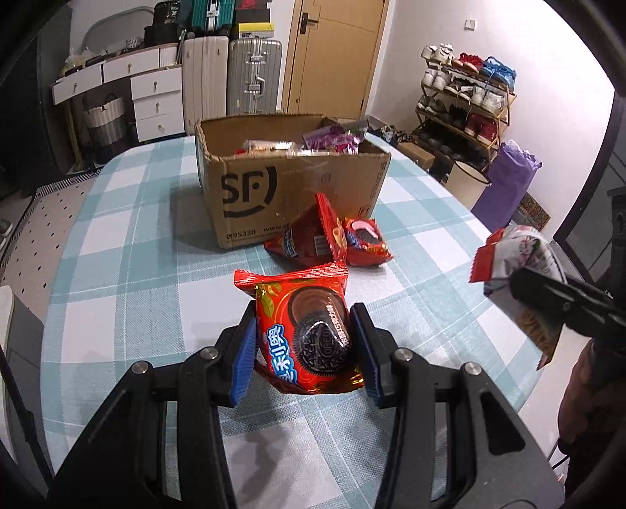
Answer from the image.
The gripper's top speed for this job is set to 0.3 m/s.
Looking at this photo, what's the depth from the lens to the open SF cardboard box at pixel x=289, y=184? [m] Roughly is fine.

0.23 m

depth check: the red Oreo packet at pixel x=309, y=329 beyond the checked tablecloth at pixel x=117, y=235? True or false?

false

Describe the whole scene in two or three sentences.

A gripper holds a red snack packet with a dark sandwich cookie pictured on it, above a table with a blue and white checked cloth. An open cardboard box and more red packets sit on the table, and another gripper at the right holds a red and white packet. Behind the table are suitcases, white drawers, a wooden door and a rack of shoes.

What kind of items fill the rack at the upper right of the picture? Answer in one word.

Shoes

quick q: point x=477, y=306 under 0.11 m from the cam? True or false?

false

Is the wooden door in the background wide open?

No, it's closed.

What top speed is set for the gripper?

The gripper's top speed is set to 0.3 m/s.

